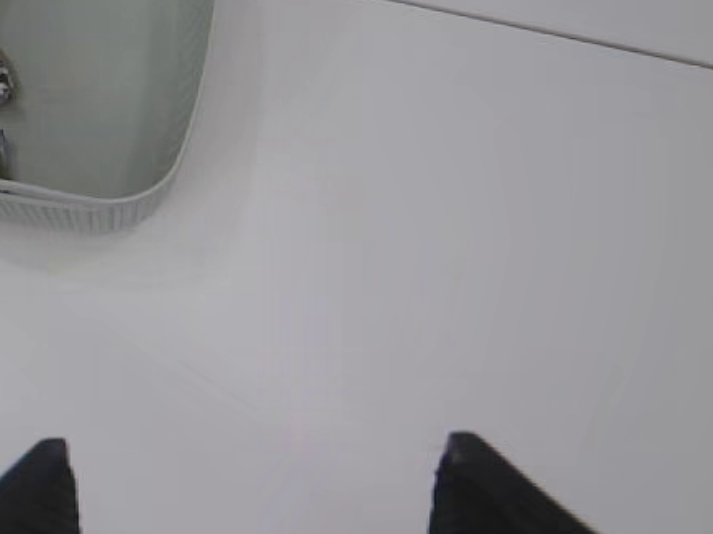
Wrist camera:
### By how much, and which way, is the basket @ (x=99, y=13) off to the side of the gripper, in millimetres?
left 87 mm

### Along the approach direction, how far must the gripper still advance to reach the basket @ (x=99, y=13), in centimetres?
42.9 cm

